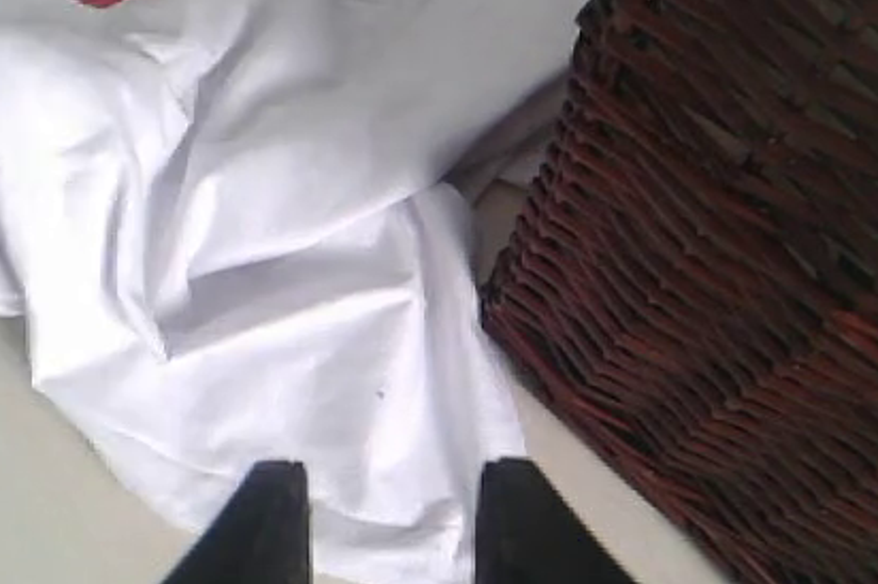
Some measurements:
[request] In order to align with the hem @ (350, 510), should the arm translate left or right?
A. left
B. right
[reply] A.
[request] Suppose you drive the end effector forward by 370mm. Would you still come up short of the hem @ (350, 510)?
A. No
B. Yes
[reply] A.
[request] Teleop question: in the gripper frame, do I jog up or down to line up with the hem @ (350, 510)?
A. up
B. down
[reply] B.
